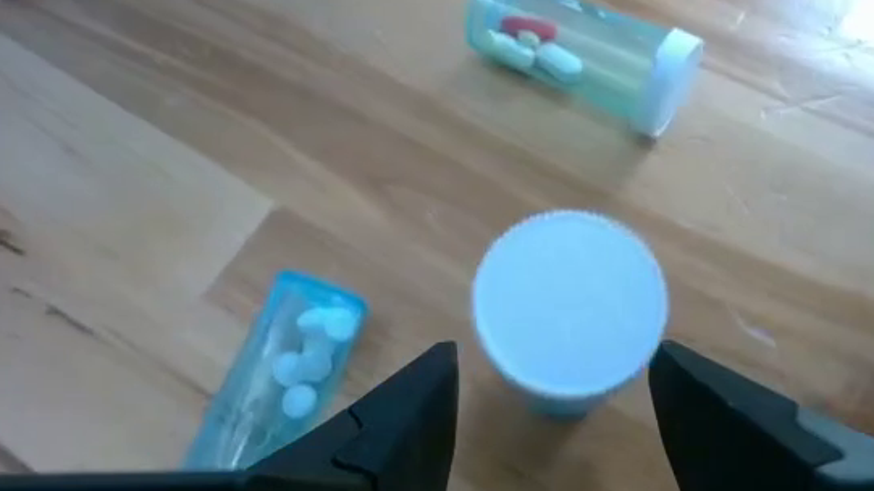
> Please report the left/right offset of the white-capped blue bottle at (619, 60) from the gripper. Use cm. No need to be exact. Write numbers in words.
Right two centimetres.
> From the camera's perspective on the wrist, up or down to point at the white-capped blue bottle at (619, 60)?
Up.
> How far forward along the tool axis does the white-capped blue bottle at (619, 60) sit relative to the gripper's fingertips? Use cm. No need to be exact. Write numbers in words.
Six centimetres.
